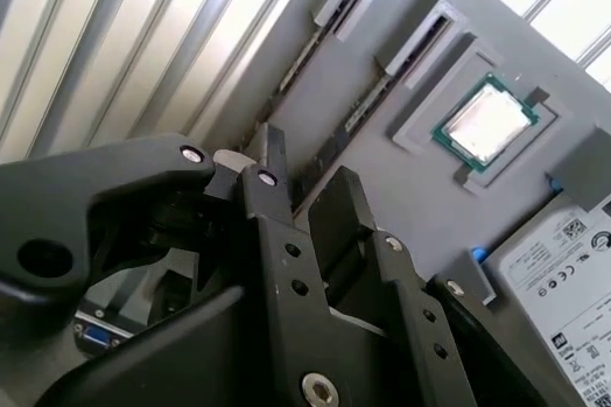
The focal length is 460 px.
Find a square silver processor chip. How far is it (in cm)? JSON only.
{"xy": [490, 120], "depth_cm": 21.5}
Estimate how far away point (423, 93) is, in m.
0.213
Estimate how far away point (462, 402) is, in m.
0.074
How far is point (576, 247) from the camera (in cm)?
21.9
